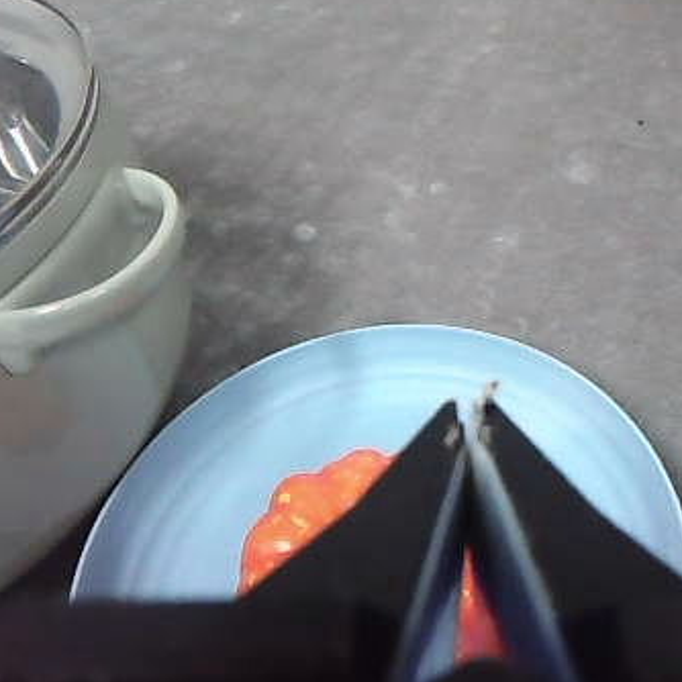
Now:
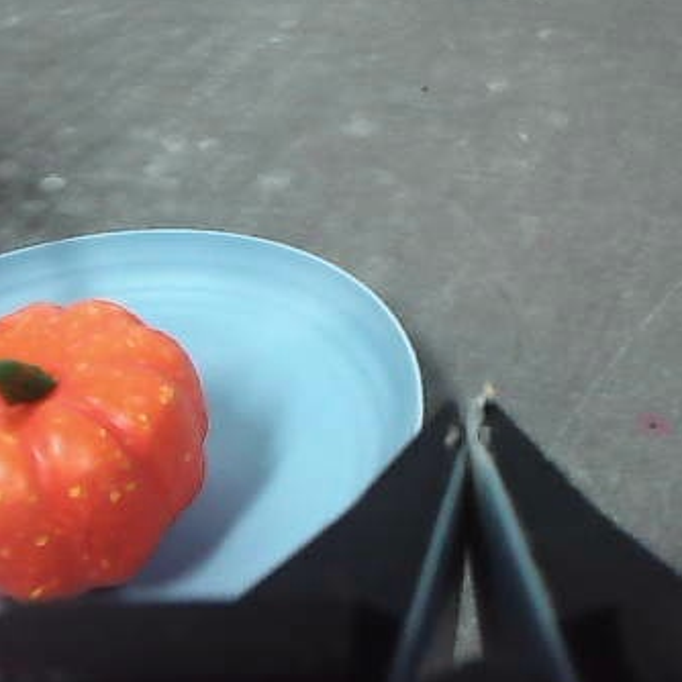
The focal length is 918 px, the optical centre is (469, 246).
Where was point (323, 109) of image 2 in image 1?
[543, 146]
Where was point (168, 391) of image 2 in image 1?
hidden
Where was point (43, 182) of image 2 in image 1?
[297, 231]
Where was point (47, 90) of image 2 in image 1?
[281, 113]
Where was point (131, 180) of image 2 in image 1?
[374, 232]
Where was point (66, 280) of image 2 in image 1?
[343, 367]
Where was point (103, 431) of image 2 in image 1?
hidden
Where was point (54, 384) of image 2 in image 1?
hidden
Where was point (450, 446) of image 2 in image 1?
on the gripper
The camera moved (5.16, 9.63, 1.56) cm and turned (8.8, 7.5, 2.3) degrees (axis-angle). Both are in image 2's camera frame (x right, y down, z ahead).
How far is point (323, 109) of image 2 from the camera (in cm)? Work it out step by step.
Match in image 1: (543, 146)
Lens distortion: small
With the camera's turn undone = (543, 146) rotated by (-8.8, -7.5, -2.3) degrees = (421, 287)
Parallax in y = 287 - 109 = 178 px
Pixels from centre = 287 - 246 = 41 px
Depth = (focal length × move down - pixels from centre × move ahead) / parallax = (918 × 9.63 - 41 × 1.56) / 178 = (8840.34 - 63.96) / 178 = 8776.38 / 178 = 49.3 cm
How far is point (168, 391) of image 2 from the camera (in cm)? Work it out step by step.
Match in image 1: hidden, so can't triangulate
Depth by eye ≈ 23.6 cm
